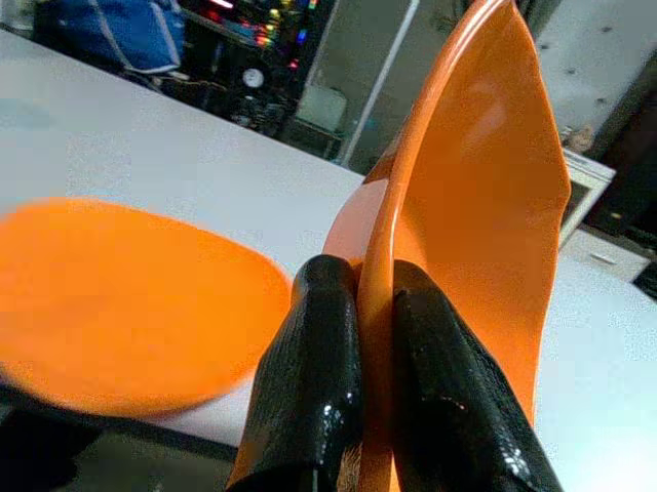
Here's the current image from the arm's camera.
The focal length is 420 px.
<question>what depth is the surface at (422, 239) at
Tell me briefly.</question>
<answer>18 centimetres, roughly.</answer>
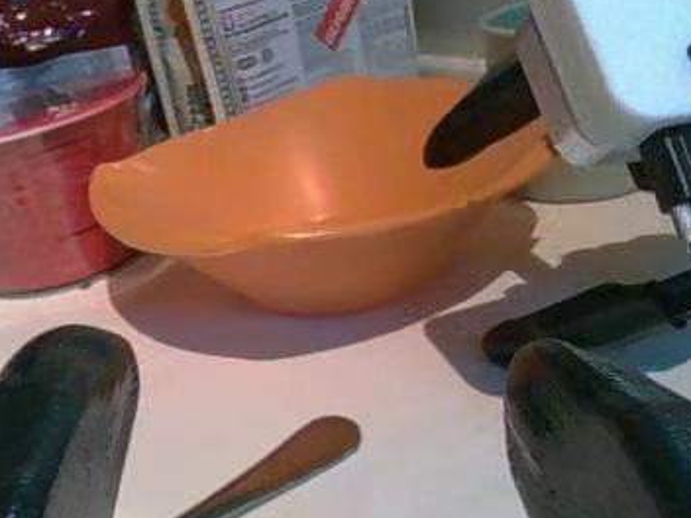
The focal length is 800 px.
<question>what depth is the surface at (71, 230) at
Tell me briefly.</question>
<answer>37 centimetres, roughly.</answer>
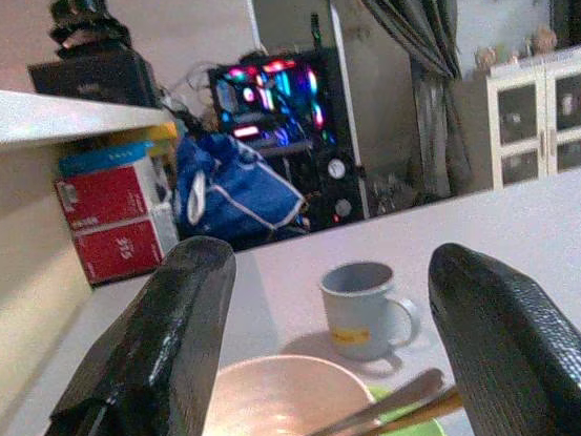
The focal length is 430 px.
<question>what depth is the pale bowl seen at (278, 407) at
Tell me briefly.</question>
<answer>32 centimetres, roughly.</answer>
